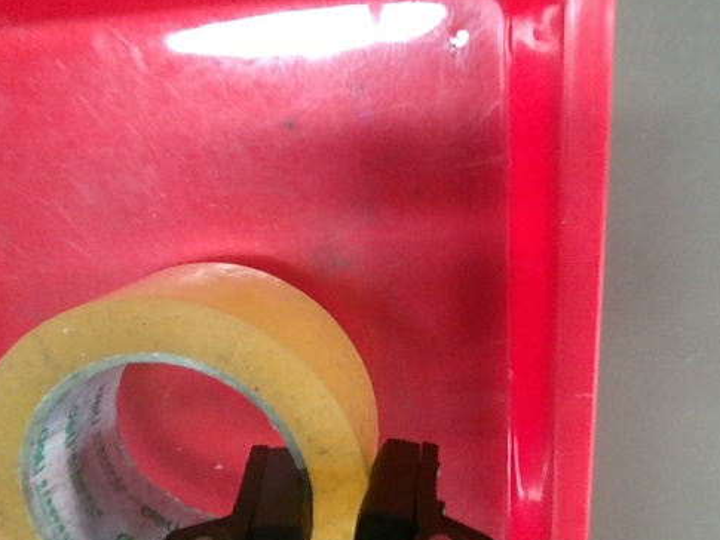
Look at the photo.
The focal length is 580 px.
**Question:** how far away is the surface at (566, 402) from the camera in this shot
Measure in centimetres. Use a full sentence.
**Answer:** From where the picture was taken, the surface at (566, 402) is about 19.7 cm away.

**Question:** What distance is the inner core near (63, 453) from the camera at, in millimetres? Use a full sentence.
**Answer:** From the viewpoint of this photo, the inner core near (63, 453) is 173 mm away.

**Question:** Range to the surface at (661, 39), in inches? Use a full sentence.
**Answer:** The surface at (661, 39) sits 7.2 in from the camera.

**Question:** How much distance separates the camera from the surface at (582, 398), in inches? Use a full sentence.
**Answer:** The camera is separated from the surface at (582, 398) by 7.7 in.

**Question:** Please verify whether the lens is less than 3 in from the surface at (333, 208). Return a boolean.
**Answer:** False

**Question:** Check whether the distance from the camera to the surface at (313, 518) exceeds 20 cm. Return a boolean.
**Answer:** False

